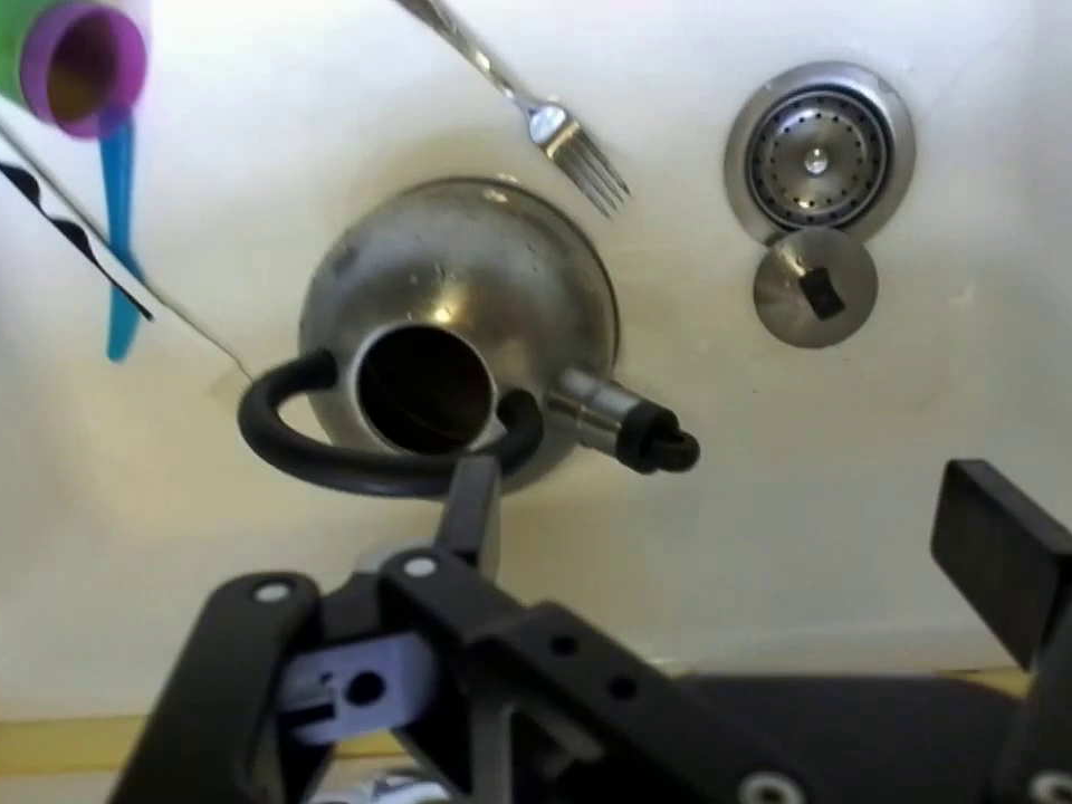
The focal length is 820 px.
Compared with the small metal lid at (816,277), which side is the arched handle at (345,470) on in the image, left or right?
Options: right | left
Answer:
left
In this wrist-camera shot, is the fork at (558,132) to the right or the left of the small metal lid at (816,277)?
Options: left | right
Answer:
left
Is the small metal lid at (816,277) under 4.2 cm across?
Options: No | Yes
Answer:
No
Which way across the photo must the arched handle at (345,470) be dragged so that it reaches the drain at (821,137)? Answer right or left.
Options: right | left
Answer:
right
